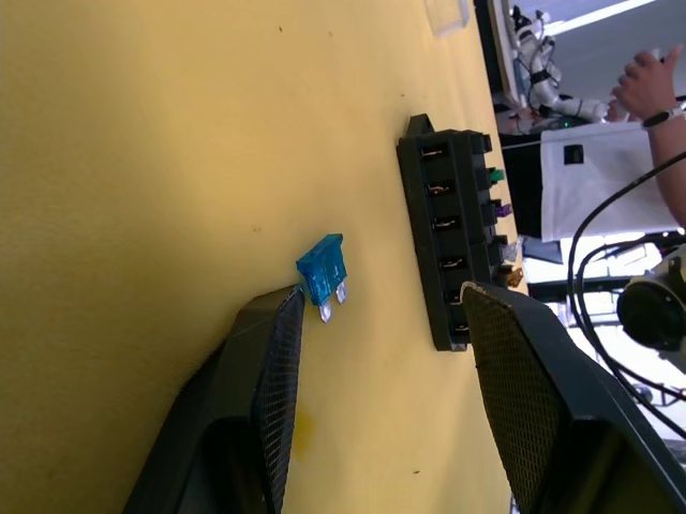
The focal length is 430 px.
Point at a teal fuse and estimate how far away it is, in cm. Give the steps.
Position in the image: (323, 271)
Edges: (318, 243), (327, 321)
Apparent size = √((327 − 318)² + (321 − 243)²) = 79 px
Physical size ≈ 2.0 cm
Depth = focal length × physical size ÷ apparent size = 430 × 2.0 ÷ 79 = 10.9 cm
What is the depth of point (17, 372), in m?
0.053
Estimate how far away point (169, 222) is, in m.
0.071
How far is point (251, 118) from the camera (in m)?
0.094
